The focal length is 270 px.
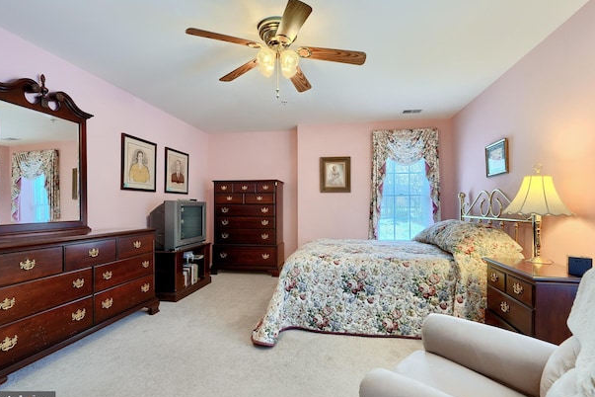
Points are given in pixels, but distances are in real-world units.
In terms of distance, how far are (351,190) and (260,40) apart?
2.80 m

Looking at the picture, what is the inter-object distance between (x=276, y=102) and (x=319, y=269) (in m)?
2.27

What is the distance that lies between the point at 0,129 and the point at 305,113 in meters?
3.14

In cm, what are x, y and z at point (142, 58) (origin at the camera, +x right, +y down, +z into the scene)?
(-142, -128, 251)

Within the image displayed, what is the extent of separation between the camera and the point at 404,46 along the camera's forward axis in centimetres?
228

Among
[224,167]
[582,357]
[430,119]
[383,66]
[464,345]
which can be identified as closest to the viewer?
[582,357]

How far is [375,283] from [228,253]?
2.83 meters

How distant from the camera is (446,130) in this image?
4234mm

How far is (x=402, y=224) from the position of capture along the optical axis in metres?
4.31

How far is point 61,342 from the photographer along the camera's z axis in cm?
202

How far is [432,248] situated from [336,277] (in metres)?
1.19

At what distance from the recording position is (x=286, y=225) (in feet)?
16.1

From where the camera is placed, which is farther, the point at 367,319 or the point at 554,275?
the point at 367,319

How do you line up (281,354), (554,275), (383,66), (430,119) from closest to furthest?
(554,275), (281,354), (383,66), (430,119)

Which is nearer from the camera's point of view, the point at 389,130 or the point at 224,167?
the point at 389,130

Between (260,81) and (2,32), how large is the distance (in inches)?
80.5

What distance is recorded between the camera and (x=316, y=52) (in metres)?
1.96

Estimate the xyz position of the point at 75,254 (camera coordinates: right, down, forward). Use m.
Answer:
(-1.76, 0.45, 2.16)

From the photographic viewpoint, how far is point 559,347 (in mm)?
961

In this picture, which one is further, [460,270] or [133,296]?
[133,296]

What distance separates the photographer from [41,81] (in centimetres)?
236

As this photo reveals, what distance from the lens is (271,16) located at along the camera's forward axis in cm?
190

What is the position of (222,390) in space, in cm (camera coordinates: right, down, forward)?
(-48, 123, 169)
